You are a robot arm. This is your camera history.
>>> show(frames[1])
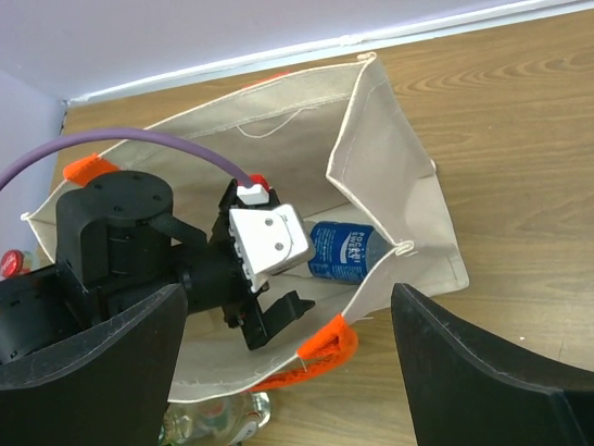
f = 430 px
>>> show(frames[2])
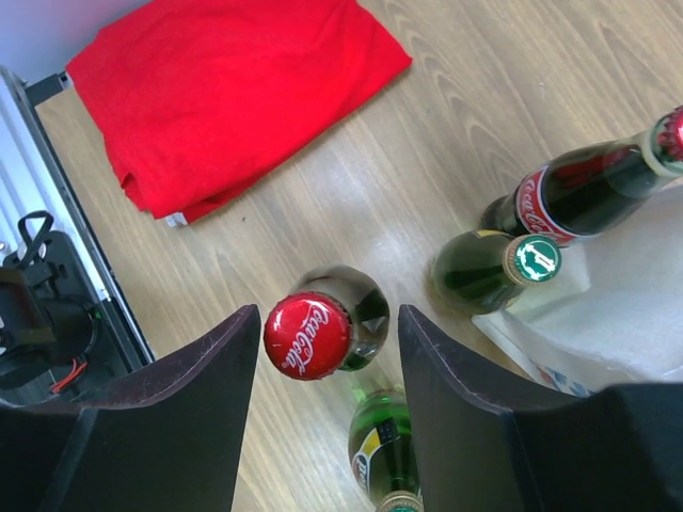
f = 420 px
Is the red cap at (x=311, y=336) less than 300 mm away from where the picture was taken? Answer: Yes
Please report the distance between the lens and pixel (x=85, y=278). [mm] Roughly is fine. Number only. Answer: 421
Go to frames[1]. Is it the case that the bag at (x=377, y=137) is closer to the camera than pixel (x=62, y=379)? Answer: No
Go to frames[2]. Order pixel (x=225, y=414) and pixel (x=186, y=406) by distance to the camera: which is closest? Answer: pixel (x=186, y=406)
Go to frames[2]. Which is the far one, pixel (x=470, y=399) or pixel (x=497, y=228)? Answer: pixel (x=497, y=228)
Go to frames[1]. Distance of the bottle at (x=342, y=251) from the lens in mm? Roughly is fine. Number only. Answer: 444
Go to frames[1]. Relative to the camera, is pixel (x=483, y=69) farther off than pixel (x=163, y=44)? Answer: No
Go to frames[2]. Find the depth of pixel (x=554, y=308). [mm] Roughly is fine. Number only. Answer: 321
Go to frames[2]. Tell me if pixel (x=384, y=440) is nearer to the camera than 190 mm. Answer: No
